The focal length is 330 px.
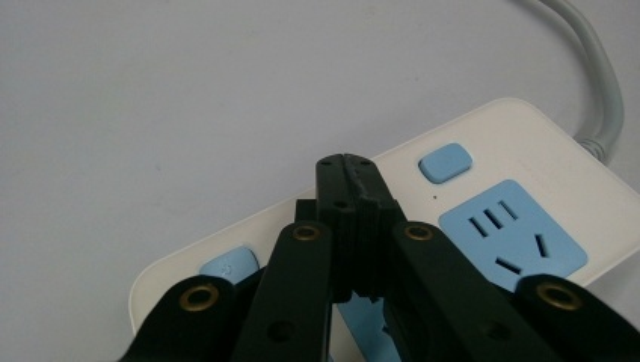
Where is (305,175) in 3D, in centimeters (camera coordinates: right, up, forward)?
(-0.7, 0.3, 15.5)

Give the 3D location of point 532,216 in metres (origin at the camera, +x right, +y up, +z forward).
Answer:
(0.070, -0.012, 0.108)

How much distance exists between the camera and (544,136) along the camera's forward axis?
0.403 feet

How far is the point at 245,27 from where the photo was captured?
0.21 m

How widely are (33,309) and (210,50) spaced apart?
0.16 m

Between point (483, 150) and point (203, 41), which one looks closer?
point (483, 150)

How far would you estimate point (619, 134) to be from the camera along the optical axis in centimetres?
14.7

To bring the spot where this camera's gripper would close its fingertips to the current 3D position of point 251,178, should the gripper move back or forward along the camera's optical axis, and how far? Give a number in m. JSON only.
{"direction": "forward", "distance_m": 0.042}

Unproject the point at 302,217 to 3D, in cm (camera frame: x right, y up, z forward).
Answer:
(-0.5, -1.0, 8.8)

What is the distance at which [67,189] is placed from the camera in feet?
0.52

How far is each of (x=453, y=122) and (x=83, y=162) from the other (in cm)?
17.6

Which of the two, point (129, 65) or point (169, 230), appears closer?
point (169, 230)

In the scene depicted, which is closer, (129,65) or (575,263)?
(575,263)

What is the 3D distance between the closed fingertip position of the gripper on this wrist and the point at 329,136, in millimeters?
60

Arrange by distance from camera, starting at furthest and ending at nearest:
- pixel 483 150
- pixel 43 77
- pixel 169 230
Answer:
pixel 43 77 > pixel 169 230 > pixel 483 150

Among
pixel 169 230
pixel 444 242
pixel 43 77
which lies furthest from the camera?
pixel 43 77

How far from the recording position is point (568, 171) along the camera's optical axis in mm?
115

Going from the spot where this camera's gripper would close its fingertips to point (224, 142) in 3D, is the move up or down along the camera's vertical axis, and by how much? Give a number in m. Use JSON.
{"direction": "up", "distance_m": 0.027}

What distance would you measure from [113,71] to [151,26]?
0.143ft

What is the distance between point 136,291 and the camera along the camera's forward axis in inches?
4.03

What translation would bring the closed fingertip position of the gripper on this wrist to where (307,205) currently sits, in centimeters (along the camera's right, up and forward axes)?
(-1.3, 0.1, -2.2)

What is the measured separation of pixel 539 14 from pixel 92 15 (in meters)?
0.29

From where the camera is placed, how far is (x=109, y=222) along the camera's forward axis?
0.15 metres

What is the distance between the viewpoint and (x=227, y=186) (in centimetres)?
15.4

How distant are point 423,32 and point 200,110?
14.1cm

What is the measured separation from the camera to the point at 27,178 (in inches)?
6.32

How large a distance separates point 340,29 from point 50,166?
0.583 feet
